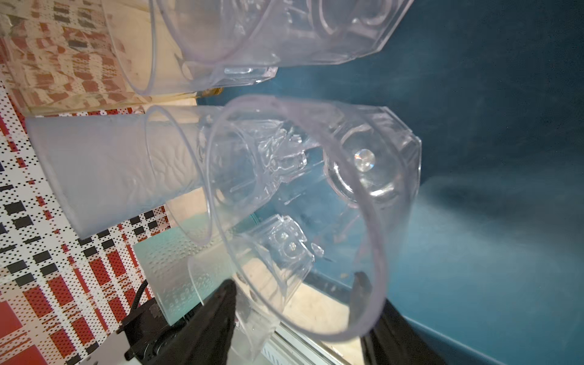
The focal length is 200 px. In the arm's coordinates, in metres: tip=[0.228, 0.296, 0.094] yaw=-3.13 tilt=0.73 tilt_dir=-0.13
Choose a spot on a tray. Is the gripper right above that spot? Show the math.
Tray: at (489, 142)
Going straight down, the gripper lands at: (367, 222)
Gap right in the image ~ 0.051 m
Gap up in the image ~ 0.061 m
Image right, in the arm's axes = (cos(yaw), sin(yaw)) = (cos(-3.13), sin(-3.13)) = (-1.000, -0.012)
Image up, in the arm's axes = (-sin(yaw), cos(yaw)) = (0.012, -1.000)
Move = gap right * image right + gap up * image up = 0.051 * (-1.000, -0.012) + 0.061 * (0.012, -1.000) = (-0.050, -0.062) m
Target = tip + move = (0.228, 0.296) + (-0.050, -0.062) = (0.178, 0.234) m
Length of the move = sqrt((-0.050)**2 + (-0.062)**2) = 0.080 m
Lined up (within 0.02 m)? 0.080 >= 0.02, so no
